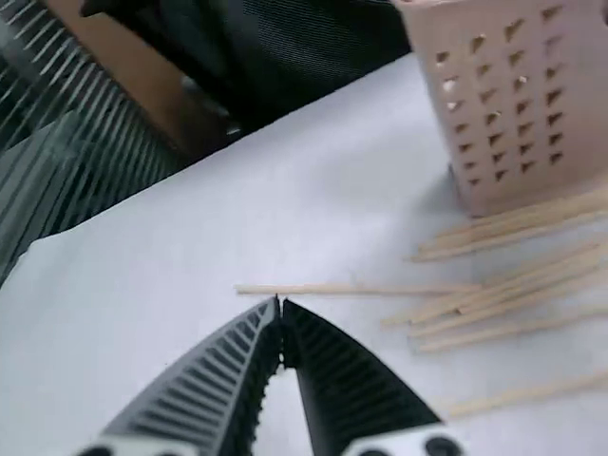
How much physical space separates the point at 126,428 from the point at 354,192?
0.888 feet

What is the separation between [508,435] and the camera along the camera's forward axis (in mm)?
206

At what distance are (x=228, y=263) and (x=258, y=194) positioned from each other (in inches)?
2.89

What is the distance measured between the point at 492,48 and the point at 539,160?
0.269 ft

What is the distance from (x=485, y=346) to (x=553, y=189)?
0.104 m

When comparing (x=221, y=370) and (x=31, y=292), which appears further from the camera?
(x=31, y=292)

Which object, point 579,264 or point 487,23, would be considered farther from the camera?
point 579,264

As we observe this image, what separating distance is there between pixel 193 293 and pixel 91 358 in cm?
11.0

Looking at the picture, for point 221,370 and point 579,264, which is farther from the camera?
point 579,264

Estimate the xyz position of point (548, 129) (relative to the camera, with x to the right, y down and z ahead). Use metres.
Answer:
(0.133, -0.049, 0.227)

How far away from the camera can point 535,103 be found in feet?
0.703

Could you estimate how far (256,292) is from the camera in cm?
32.3

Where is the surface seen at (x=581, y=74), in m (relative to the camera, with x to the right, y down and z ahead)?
(0.134, -0.069, 0.202)

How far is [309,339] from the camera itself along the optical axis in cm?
11.9

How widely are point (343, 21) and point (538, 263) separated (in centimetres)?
39.7

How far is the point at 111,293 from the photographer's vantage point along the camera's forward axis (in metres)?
0.417

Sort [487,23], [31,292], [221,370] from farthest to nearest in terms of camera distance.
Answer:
[31,292]
[487,23]
[221,370]

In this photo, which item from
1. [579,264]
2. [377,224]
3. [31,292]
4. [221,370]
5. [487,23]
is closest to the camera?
[221,370]

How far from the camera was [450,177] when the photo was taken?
0.301 m

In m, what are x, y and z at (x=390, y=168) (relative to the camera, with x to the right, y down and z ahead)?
(0.074, -0.041, 0.331)

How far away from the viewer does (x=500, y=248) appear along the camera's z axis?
0.255m

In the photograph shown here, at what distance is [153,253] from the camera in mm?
420

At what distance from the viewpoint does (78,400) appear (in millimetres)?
348
